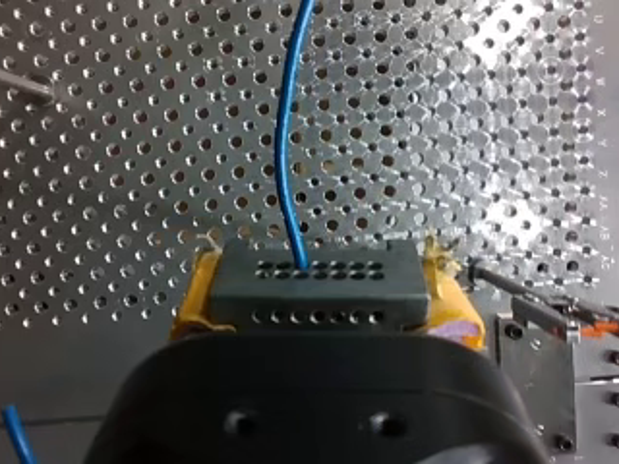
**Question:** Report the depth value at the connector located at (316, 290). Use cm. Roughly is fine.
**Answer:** 11cm

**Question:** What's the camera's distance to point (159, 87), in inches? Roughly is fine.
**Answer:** 16in

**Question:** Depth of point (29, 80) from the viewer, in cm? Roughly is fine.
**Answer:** 36cm

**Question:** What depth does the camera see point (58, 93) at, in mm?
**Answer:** 391mm

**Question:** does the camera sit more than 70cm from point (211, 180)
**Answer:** Nope

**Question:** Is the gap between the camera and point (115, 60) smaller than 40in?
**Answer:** Yep

